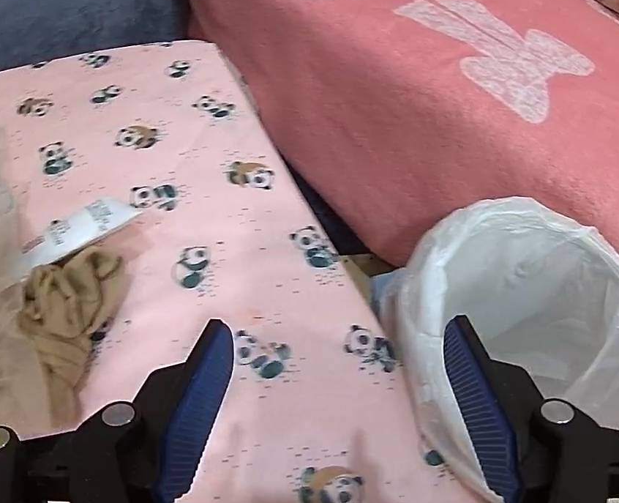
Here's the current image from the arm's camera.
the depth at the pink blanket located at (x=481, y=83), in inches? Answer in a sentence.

The estimated depth of the pink blanket located at (x=481, y=83) from the camera is 15.8 inches.

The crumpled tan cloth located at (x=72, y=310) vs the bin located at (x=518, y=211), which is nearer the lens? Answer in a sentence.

Comparing the crumpled tan cloth located at (x=72, y=310) and the bin located at (x=518, y=211), the smaller distance from the camera belongs to the crumpled tan cloth.

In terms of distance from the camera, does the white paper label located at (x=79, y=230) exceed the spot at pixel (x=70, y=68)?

No.

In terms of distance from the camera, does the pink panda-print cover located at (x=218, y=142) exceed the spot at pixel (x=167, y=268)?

Yes.

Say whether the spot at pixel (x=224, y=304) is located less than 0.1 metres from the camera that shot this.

No.

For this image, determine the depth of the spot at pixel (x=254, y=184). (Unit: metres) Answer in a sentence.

In camera coordinates, the spot at pixel (x=254, y=184) has a depth of 0.337 metres.

